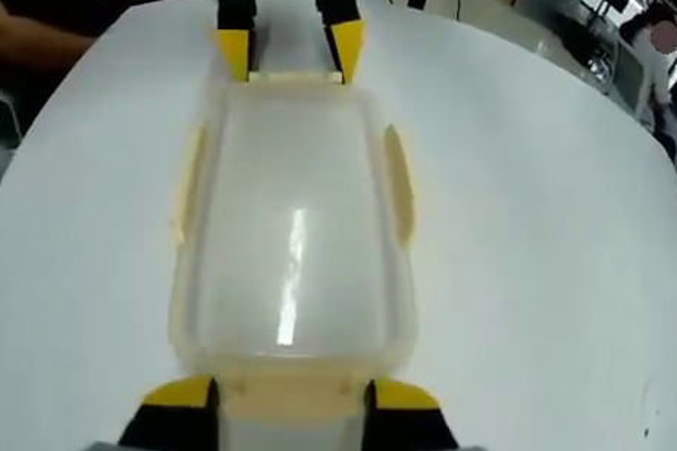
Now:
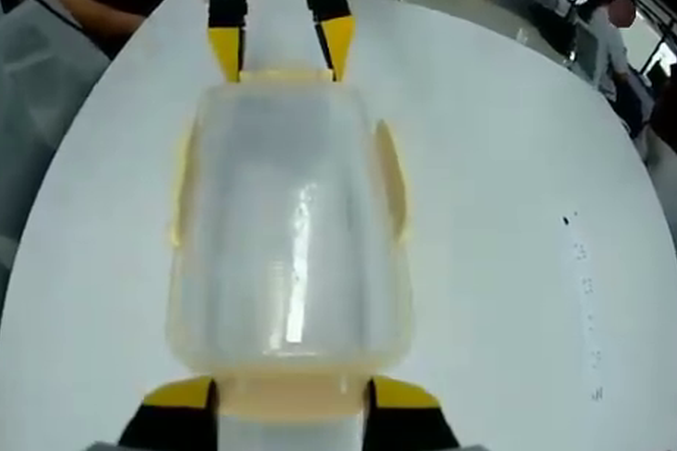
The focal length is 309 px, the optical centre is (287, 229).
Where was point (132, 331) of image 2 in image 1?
out of view
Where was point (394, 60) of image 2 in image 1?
[503, 183]
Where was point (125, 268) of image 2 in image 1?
out of view
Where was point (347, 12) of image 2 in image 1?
moved
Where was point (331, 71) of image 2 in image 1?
moved
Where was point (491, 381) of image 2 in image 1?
out of view
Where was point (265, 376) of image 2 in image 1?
moved
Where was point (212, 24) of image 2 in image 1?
moved
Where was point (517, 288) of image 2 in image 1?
out of view
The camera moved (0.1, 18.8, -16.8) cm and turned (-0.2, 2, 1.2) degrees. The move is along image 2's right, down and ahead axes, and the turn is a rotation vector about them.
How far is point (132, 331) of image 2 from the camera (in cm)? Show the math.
In image 1: out of view, so can't triangulate
Depth ≈ 19.4 cm
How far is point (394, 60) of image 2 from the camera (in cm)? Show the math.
In image 1: (503, 183)
Lens distortion: too large to triangulate
Depth ≈ 34.7 cm
